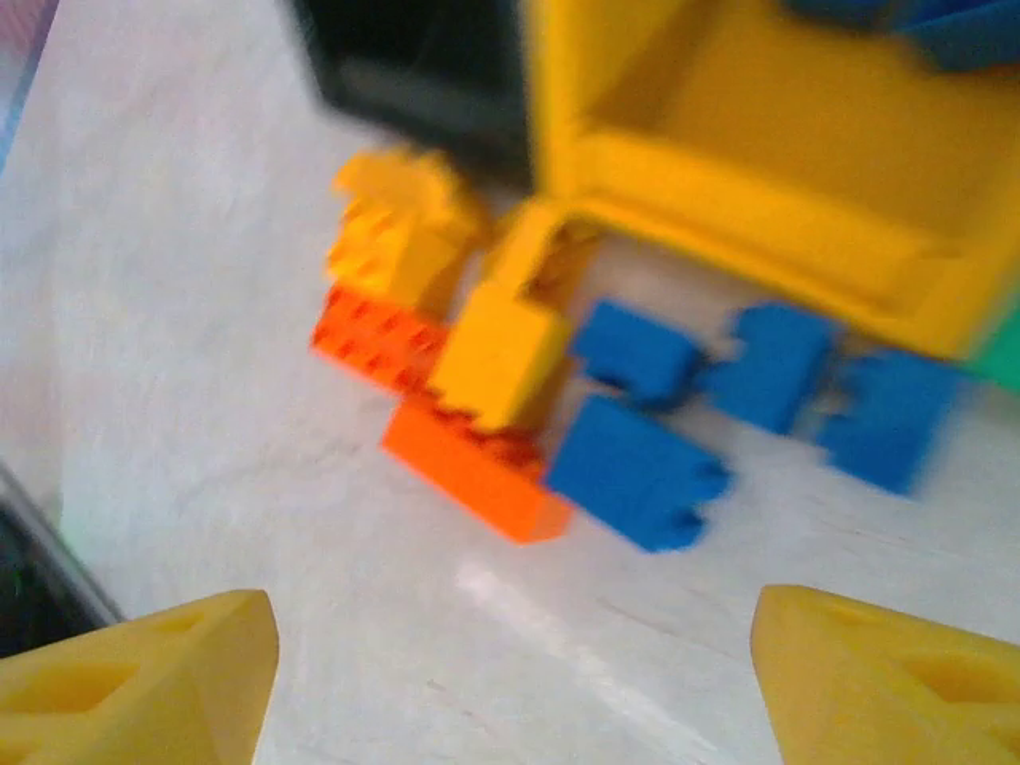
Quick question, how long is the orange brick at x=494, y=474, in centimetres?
Roughly 6.9 cm at its longest.
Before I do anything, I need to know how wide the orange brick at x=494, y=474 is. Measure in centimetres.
2.5 cm
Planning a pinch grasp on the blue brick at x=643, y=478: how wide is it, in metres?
Approximately 0.041 m.
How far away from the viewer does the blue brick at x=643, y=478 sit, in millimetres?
Estimated at 170 mm.
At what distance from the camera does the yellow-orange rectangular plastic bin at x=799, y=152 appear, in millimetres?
Roughly 186 mm from the viewpoint.
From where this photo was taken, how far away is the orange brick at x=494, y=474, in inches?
That's 7.6 in.
